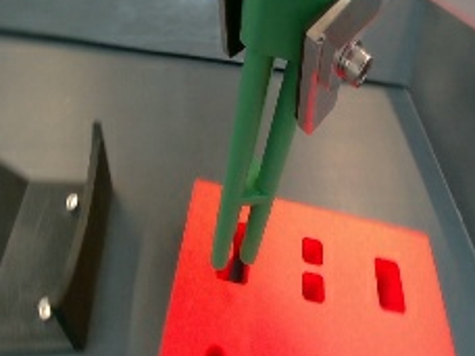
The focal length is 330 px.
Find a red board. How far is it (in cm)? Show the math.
Location: (334, 307)
Edges: (173, 291), (438, 291)
Span in the image = 438 - 173 = 265 px
Real span ≈ 22.8 cm
Distance from the camera = focal length * real span / span in the image = 330 * 22.8 / 265 = 28.4 cm
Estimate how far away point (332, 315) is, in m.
0.26
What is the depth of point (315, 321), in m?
0.25
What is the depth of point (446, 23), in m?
0.47
